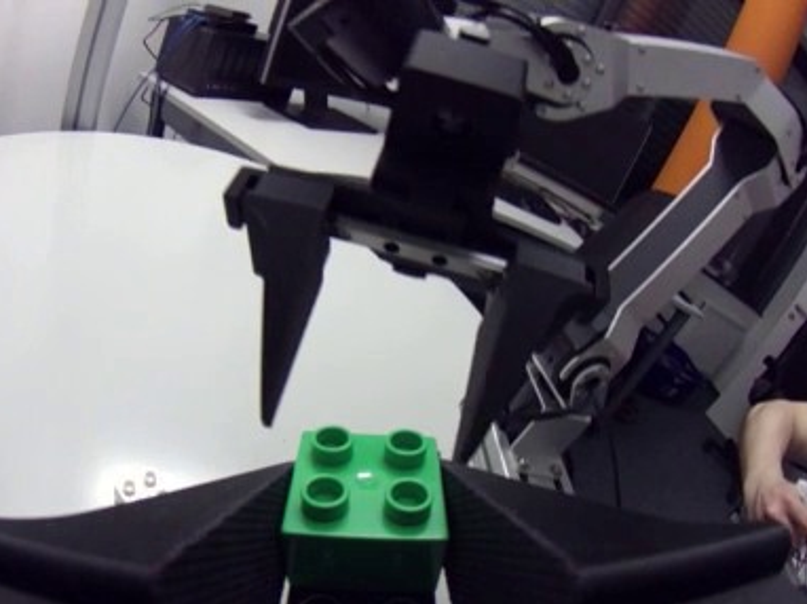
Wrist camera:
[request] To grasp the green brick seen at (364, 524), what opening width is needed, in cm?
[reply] approximately 3.1 cm
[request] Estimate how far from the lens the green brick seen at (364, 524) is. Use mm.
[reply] approximately 85 mm
